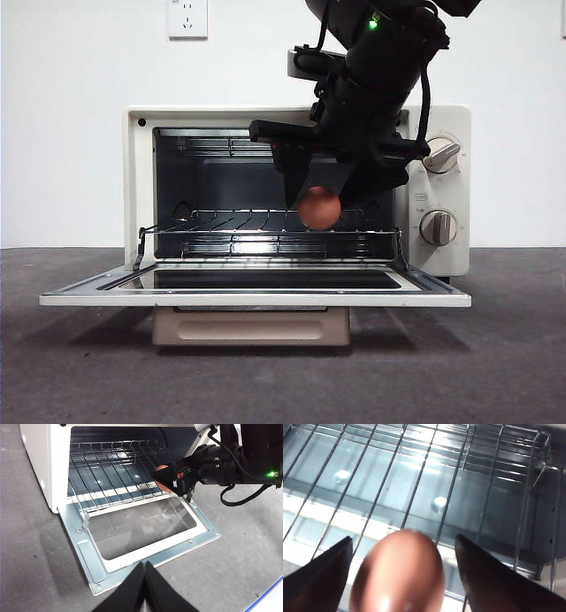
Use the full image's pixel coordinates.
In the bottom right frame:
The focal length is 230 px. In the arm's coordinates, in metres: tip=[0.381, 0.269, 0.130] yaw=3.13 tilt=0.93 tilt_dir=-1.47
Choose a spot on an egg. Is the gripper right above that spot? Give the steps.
Egg: at (397, 573)
Where the gripper would land: (405, 542)
Offset right in the picture: about -0.001 m
Offset up in the picture: about -0.019 m
Picture right, in the arm's axes = (cos(yaw), sin(yaw)) = (cos(3.13), sin(3.13)) = (-1.000, 0.012)
Picture up, in the arm's axes = (-sin(yaw), cos(yaw)) = (-0.012, -1.000)
Move = offset right * picture right + offset up * picture up = -0.001 * (-1.000, 0.012) + (-0.019) * (-0.012, -1.000) = (0.001, 0.019) m
Goal = tip + move = (0.381, 0.269) + (0.001, 0.019) = (0.382, 0.288) m
Length of the move = sqrt(0.001^2 + 0.019^2) = 0.019 m
Lined up (within 0.02 m)? 0.019 < 0.02, so yes
